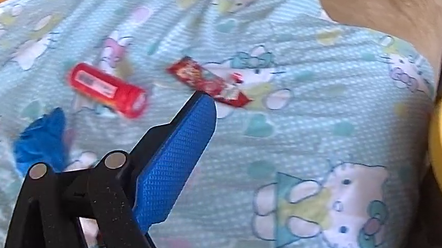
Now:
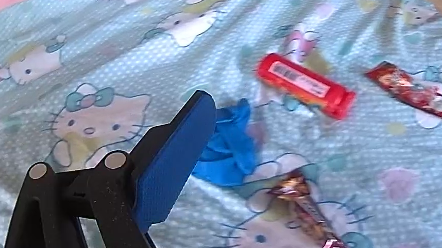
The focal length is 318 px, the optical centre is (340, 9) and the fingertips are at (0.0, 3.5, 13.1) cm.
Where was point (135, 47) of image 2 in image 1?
out of view
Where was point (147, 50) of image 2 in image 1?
[0, 78]
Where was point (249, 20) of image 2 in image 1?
[73, 36]
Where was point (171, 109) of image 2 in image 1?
[14, 125]
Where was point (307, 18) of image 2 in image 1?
[122, 25]
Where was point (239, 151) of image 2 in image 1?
[47, 152]
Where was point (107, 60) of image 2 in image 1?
out of view
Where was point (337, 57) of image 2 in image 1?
[145, 58]
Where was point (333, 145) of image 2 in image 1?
[126, 142]
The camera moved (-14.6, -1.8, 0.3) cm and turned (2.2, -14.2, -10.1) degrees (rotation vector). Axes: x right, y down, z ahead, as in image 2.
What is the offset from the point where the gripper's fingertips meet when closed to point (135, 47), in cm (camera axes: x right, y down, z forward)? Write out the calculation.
In image 1: out of view, so can't triangulate
Depth ≈ 27.6 cm
Right of the camera ≈ -21.1 cm
Down from the camera ≈ 3.9 cm
From the fingertips = (right, down, depth) - fingertips = (-21.1, 3.9, 27.6) - (0.0, 3.5, 13.1) = (-21.1, 0.4, 14.5) cm
If I closed now, would that point be between the fingertips? no
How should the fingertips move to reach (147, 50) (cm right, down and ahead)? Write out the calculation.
In image 1: (0, 78)
Lens distortion: too large to triangulate
Depth ≈ 28.0 cm
Right of the camera ≈ -19.8 cm
Down from the camera ≈ 4.2 cm
From the fingertips = (right, down, depth) - fingertips = (-19.8, 4.2, 28.0) - (0.0, 3.5, 13.1) = (-19.8, 0.7, 14.9) cm
If I closed now, would that point be between the fingertips? no
